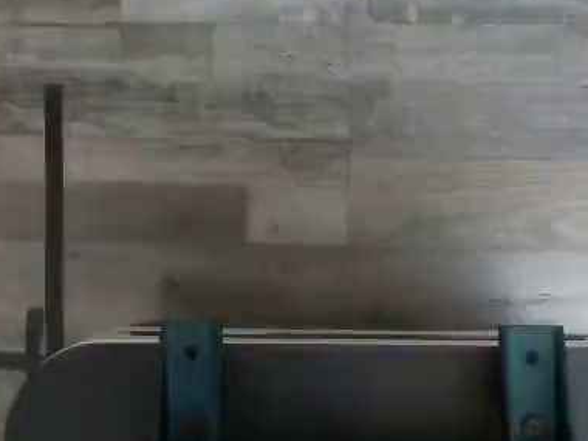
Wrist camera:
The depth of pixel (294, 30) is 99.3 cm.
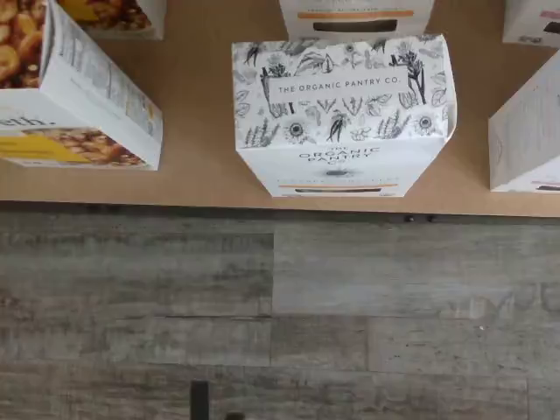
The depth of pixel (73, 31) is 32.5 cm.
